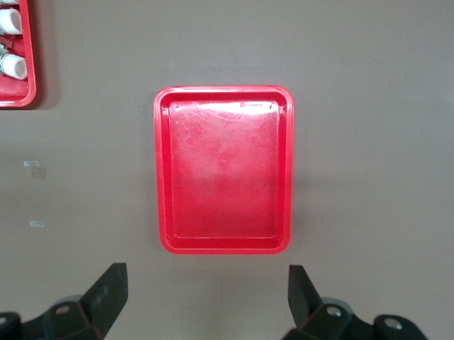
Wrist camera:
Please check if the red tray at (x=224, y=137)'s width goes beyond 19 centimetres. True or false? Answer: True
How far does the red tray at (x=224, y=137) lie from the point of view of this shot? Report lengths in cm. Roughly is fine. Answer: 55 centimetres
